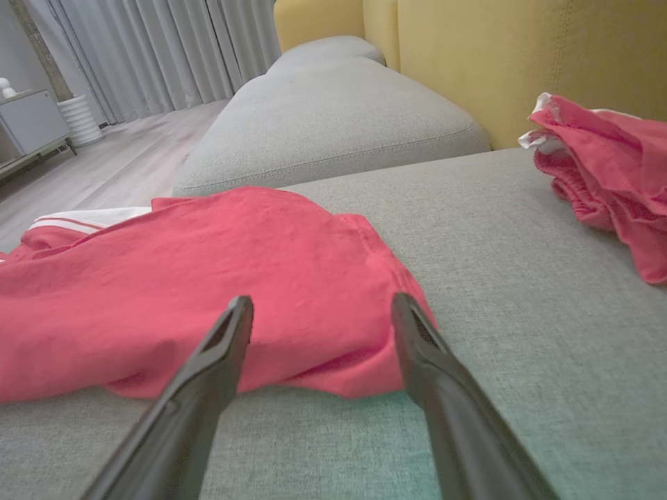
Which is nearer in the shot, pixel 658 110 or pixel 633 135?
pixel 633 135

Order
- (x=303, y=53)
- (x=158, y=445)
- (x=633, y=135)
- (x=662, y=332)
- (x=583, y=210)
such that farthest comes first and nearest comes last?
(x=303, y=53) → (x=583, y=210) → (x=633, y=135) → (x=662, y=332) → (x=158, y=445)

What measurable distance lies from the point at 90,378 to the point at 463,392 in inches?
6.65

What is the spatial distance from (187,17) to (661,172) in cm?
385.9

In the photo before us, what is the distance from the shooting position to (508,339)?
16.7cm

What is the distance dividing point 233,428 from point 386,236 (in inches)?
6.39

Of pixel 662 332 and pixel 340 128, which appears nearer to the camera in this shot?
pixel 662 332

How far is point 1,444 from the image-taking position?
0.505ft

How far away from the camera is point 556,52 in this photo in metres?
0.462

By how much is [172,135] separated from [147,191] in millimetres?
1114

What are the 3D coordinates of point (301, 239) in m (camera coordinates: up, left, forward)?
(0.006, 0.018, 0.197)

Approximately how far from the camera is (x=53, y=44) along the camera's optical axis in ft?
9.764

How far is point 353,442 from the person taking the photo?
13.7 cm

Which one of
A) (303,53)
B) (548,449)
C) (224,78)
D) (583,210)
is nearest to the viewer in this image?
(548,449)

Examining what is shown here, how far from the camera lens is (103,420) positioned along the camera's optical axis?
15.8 centimetres

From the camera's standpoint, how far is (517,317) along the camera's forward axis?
0.177 m

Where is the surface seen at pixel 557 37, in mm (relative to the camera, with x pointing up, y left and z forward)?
(269, -282, 454)

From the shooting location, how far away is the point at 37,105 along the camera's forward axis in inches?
90.87

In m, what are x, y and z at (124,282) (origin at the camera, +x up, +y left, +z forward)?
(-0.019, 0.118, 0.187)

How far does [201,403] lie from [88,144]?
3.635 m

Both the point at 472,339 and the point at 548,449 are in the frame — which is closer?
the point at 548,449

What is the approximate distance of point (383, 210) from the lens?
289 millimetres

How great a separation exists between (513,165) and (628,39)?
0.891 feet
